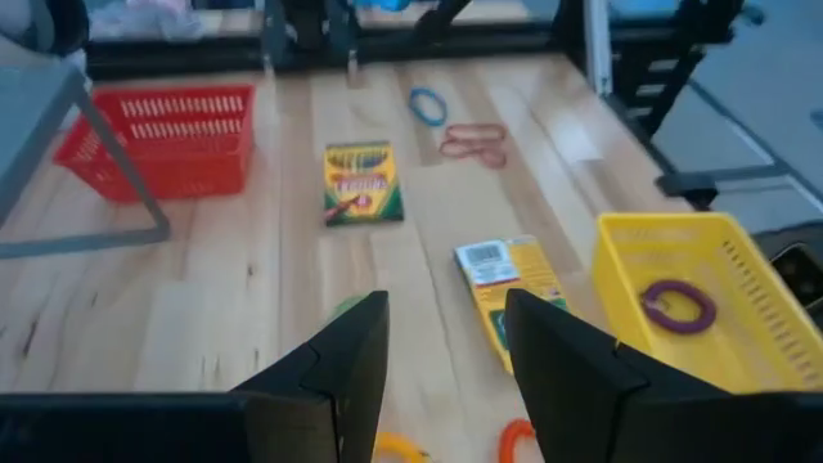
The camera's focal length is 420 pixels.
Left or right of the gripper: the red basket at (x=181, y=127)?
Left
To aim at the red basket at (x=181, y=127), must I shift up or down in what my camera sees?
Up
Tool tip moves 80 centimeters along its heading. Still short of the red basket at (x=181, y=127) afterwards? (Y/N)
N
